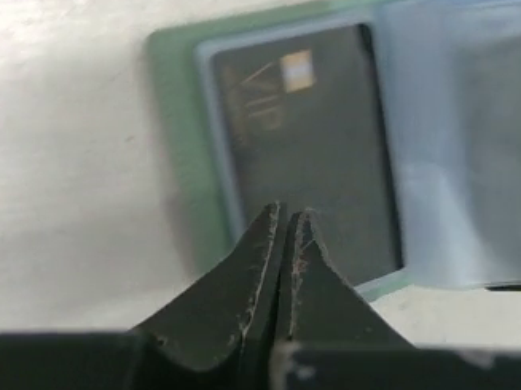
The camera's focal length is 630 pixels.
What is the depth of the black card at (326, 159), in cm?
21.1
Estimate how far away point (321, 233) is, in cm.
20.7
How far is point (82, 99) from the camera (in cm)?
17.7
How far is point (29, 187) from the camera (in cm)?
17.5
